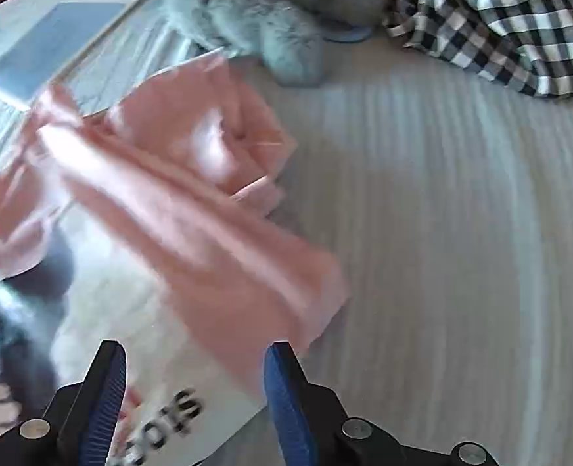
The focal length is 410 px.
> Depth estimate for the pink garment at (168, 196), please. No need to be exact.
18 cm
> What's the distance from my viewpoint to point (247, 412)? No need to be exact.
15 cm
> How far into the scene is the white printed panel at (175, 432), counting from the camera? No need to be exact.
14 cm
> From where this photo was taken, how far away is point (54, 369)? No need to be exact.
17 cm
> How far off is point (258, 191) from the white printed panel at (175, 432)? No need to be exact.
11 cm
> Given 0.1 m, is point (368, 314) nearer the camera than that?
Nope
